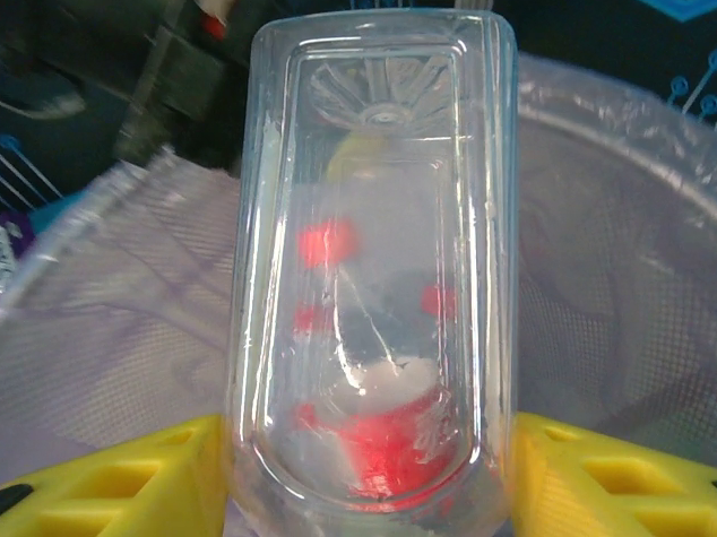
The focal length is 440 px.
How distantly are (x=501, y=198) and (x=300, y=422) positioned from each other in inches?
2.25

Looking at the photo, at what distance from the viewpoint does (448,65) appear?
0.090m

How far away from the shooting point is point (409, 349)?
3.28 inches

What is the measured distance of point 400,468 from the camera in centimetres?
7.9

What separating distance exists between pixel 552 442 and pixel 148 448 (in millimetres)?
68

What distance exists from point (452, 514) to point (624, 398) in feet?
0.529

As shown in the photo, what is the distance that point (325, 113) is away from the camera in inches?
3.60

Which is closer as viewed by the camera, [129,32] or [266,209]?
[266,209]

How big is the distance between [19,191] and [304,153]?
0.623 m

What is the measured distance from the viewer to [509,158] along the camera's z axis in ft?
0.286

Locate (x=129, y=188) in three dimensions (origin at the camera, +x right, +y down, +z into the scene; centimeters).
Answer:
(-9.3, -3.3, 17.9)

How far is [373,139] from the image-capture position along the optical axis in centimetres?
9.0

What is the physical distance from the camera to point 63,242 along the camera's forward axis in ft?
0.551

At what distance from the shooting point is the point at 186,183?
0.190 metres

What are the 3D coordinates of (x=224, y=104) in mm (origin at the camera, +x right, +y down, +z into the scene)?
(-46, -56, 152)

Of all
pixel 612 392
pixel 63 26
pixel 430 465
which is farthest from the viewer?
pixel 612 392

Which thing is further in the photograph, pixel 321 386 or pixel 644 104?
pixel 644 104

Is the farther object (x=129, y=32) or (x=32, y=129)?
(x=32, y=129)

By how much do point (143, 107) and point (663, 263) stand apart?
183 mm

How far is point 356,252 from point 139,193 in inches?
5.24

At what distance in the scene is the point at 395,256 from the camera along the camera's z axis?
0.283 feet

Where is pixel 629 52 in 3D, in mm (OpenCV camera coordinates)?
(305, -244, 495)

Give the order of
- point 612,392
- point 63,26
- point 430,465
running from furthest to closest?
point 612,392
point 63,26
point 430,465
